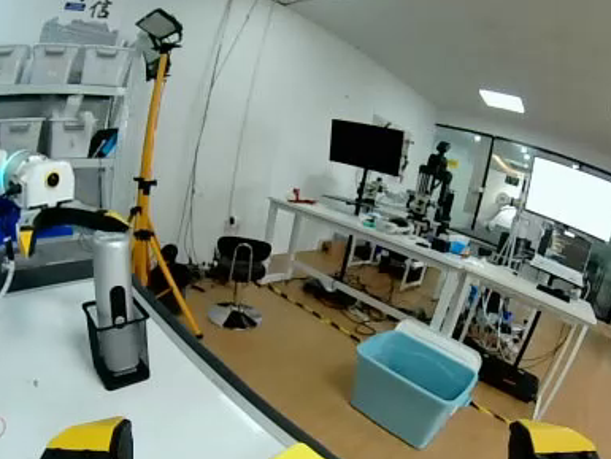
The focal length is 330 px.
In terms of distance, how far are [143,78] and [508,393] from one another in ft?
11.02

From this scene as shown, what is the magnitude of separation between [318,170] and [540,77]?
280.3cm

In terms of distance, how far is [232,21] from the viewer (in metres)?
2.48

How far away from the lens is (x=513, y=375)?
1.76 meters

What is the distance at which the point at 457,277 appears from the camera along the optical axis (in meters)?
1.69

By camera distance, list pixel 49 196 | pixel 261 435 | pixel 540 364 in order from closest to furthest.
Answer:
pixel 261 435
pixel 49 196
pixel 540 364

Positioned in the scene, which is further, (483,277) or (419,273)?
(419,273)

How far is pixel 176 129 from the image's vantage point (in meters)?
2.45

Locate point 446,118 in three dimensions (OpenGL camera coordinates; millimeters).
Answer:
(2530, 2120, -5537)

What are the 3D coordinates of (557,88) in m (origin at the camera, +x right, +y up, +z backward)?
(2.774, 1.749, -2.749)

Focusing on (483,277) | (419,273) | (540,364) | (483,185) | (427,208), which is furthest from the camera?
(483,185)

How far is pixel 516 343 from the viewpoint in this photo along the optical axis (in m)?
2.27

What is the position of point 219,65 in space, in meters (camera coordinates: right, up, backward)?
(-0.727, 1.410, -2.549)

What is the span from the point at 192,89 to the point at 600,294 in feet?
20.52

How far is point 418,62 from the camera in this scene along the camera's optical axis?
145.71 inches

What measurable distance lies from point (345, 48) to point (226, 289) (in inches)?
118.75

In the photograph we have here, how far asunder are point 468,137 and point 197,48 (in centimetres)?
472.8

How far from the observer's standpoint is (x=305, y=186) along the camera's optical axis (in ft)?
12.11

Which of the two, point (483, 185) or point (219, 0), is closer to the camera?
point (219, 0)

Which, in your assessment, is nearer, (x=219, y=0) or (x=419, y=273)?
(x=219, y=0)

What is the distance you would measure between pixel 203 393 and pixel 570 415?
234.7 centimetres

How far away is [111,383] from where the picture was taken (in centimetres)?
34.8

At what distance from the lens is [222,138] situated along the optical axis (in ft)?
9.15
